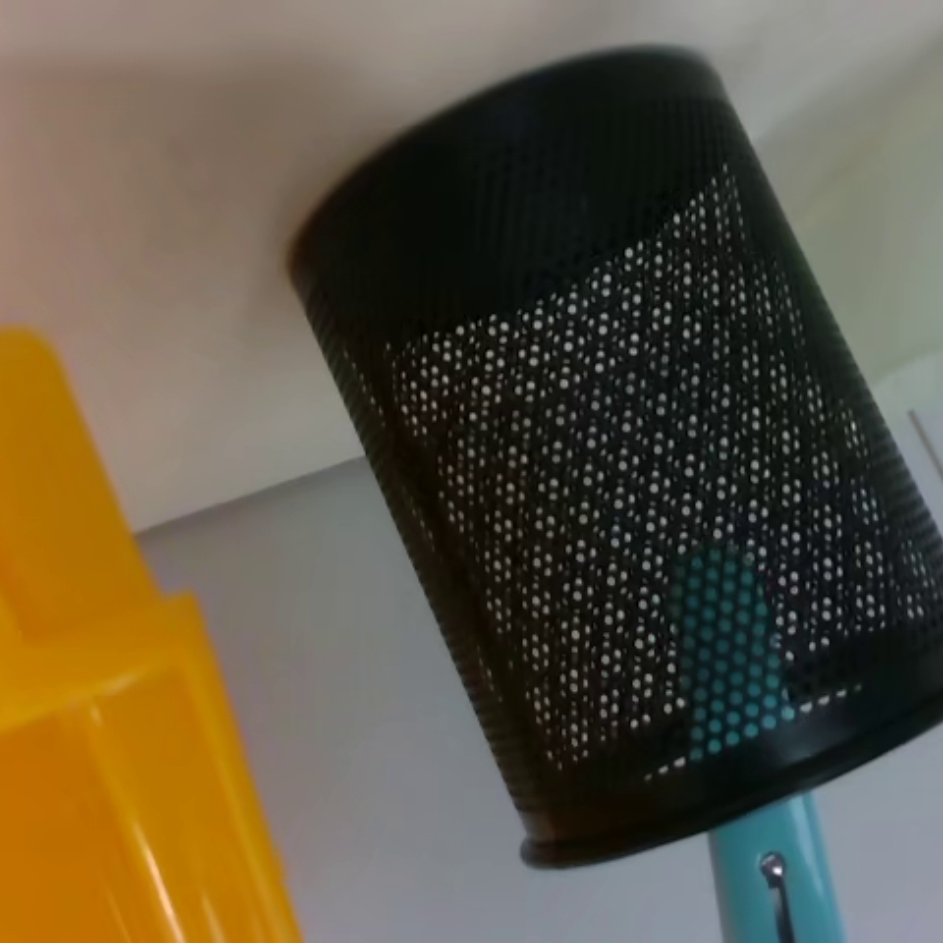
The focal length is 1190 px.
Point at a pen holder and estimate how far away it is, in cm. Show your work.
Position in the image: (645, 494)
Opposite edges: (444, 113), (786, 797)
Apparent size = sqrt((786 - 444)**2 + (797 - 113)**2) = 765 px
Physical size ~ 10.4 cm
Depth = focal length * physical size / apparent size = 1190 * 10.4 / 765 = 16.2 cm
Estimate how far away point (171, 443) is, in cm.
26.3
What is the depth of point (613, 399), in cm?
16.3
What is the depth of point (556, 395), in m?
0.16
